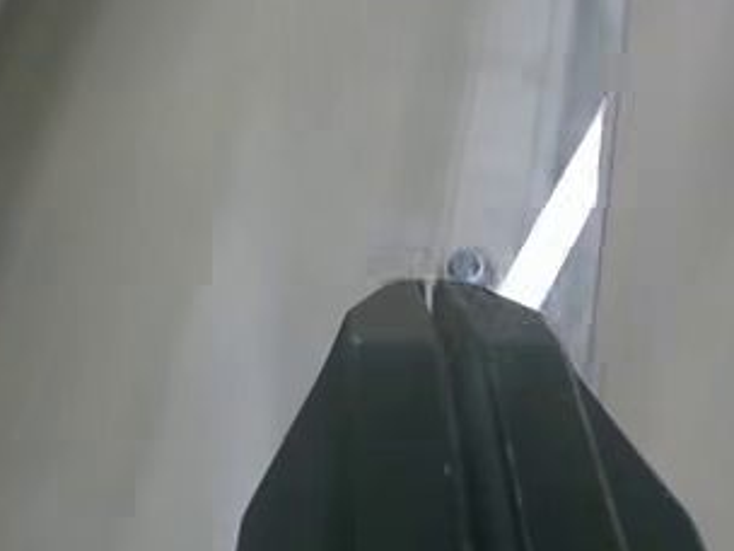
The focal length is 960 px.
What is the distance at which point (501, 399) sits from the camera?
69mm

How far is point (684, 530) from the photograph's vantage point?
0.064m

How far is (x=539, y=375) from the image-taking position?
71 millimetres

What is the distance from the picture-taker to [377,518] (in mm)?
62

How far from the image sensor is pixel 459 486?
0.065m

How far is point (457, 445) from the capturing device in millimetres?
68

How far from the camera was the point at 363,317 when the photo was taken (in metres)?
0.079

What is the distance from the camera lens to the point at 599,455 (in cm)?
6.7
